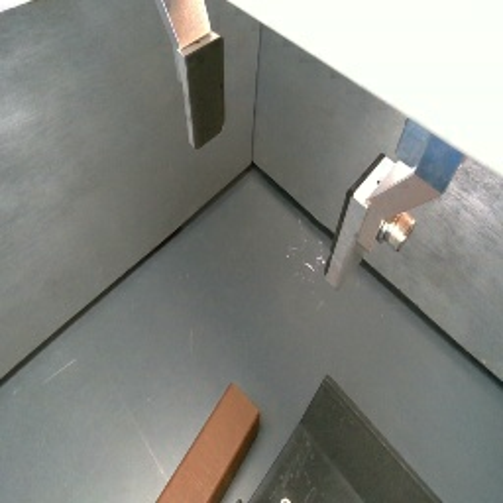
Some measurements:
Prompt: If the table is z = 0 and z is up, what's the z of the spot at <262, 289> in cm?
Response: About 0.0 centimeters

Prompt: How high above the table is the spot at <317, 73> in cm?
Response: About 8.5 centimeters

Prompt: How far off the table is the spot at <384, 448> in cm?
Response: About 3.6 centimeters

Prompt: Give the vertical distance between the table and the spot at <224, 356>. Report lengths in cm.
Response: About 0.0 centimeters

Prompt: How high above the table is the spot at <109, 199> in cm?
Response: About 5.2 centimeters

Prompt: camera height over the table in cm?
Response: About 27.9 centimeters

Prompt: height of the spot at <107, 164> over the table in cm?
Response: About 7.0 centimeters

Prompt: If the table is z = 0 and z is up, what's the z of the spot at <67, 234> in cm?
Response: About 4.9 centimeters

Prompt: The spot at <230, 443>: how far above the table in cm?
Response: About 4.7 centimeters

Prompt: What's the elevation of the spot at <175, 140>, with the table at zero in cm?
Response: About 5.7 centimeters

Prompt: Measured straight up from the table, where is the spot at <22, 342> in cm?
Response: About 1.6 centimeters

